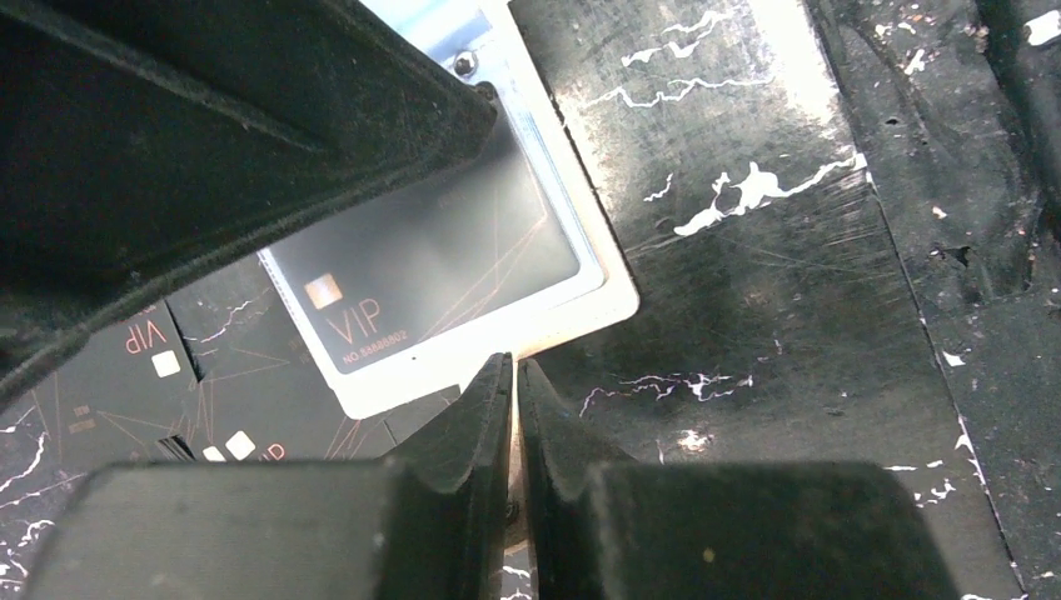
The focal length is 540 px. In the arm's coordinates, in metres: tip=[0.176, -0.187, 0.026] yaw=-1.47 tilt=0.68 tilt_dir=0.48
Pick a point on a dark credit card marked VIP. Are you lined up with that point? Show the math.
Dark credit card marked VIP: at (427, 268)
Going straight down, the gripper lands at: (524, 354)
Error right in the picture ≈ -0.026 m
Error up in the picture ≈ 0.027 m
Picture right, in the arm's axes = (cos(yaw), sin(yaw)) = (cos(-1.47), sin(-1.47)) = (0.101, -0.995)
Picture up, in the arm's axes = (-sin(yaw), cos(yaw)) = (0.995, 0.101)
Move = error right · picture right + error up · picture up = -0.026 · (0.101, -0.995) + 0.027 · (0.995, 0.101) = (0.024, 0.029) m
Goal = tip + move = (0.176, -0.187) + (0.024, 0.029) = (0.200, -0.158) m
Distance to move = √(0.024² + 0.029²) = 0.038 m
Lined up (within 0.02 m)? 0.038 ≥ 0.02, so no
